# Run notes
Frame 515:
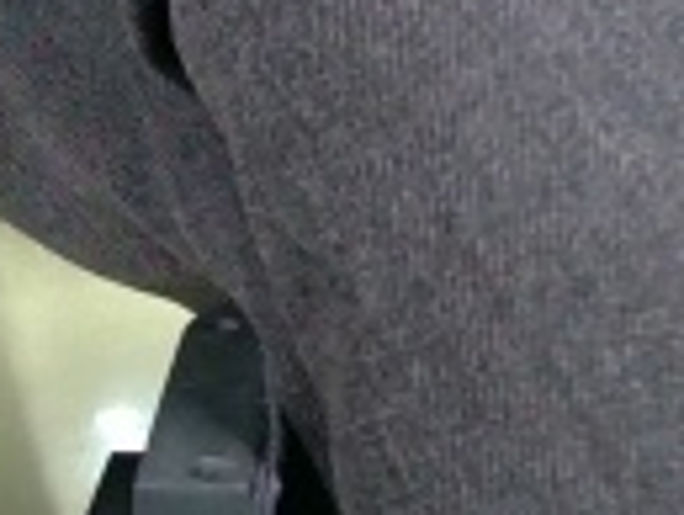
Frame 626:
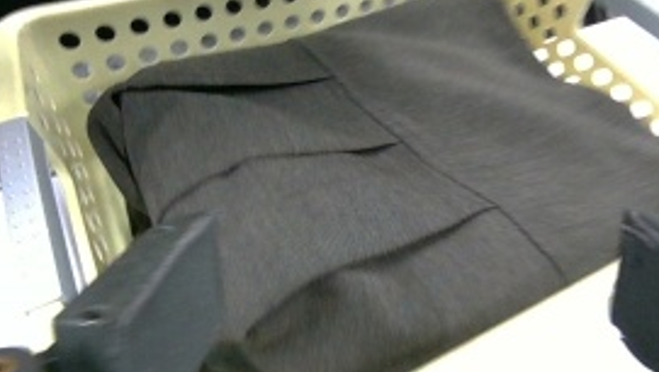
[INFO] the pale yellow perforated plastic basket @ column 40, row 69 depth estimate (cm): 23.9
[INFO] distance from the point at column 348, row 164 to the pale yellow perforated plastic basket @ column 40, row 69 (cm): 14.3
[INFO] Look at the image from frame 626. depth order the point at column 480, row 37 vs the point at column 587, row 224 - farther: point at column 480, row 37
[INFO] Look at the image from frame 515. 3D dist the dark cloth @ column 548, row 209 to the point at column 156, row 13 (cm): 2.9
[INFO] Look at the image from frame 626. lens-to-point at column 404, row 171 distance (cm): 20.2
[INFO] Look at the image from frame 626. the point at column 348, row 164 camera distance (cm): 20.1
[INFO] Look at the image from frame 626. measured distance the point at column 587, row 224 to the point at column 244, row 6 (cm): 19.1
